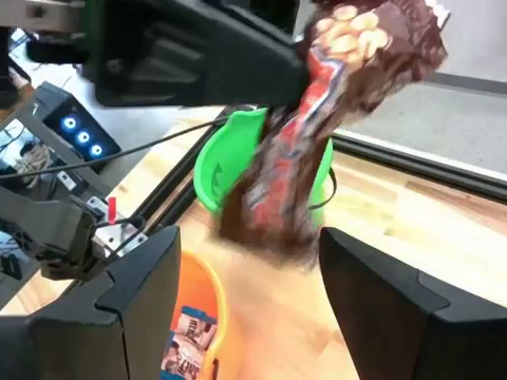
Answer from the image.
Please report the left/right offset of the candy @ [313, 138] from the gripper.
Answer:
Right by 1.4 centimetres
